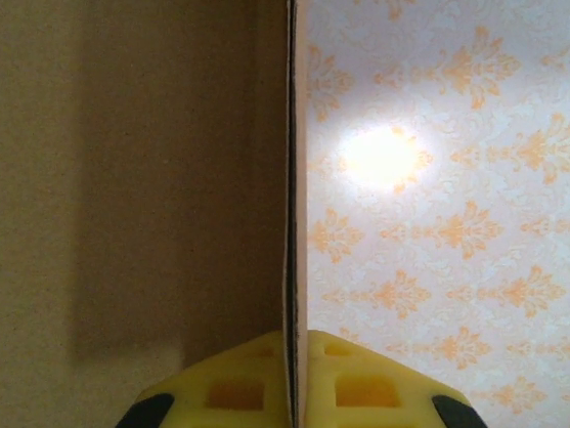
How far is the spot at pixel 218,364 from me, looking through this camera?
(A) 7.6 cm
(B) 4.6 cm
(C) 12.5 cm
(A)
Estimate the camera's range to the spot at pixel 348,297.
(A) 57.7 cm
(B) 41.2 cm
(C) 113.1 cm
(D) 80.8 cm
(B)
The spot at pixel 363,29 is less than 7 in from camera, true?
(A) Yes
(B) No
(B)
